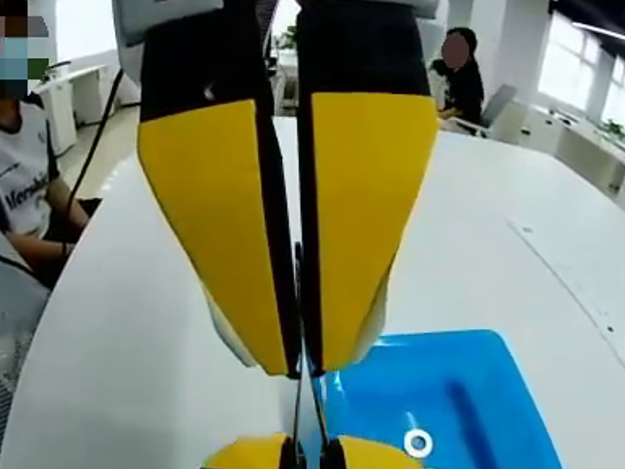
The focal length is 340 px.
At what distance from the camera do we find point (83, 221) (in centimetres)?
77.5

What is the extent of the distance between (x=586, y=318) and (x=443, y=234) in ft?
0.68

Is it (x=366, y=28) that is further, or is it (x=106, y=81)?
(x=106, y=81)

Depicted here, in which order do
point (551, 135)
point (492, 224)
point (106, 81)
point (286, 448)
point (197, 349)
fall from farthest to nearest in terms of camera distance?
point (106, 81) > point (551, 135) > point (492, 224) > point (197, 349) > point (286, 448)

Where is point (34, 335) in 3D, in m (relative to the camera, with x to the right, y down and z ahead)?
(-0.241, 0.076, 0.216)

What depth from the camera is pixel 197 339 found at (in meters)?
0.24

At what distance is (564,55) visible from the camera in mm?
3272

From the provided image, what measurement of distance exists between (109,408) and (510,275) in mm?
407

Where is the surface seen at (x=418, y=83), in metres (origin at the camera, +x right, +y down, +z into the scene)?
(0.017, -0.025, 0.051)

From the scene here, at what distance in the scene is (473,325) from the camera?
27.5 cm

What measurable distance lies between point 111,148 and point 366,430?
328.0 centimetres

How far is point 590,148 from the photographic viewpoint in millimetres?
2140

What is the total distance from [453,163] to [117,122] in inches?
158.29

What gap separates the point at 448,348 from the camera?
19.9cm

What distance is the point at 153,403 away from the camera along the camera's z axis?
189 mm

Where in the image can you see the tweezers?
(297, 417)

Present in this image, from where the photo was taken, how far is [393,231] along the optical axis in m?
0.05

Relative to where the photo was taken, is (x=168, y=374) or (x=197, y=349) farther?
(x=197, y=349)
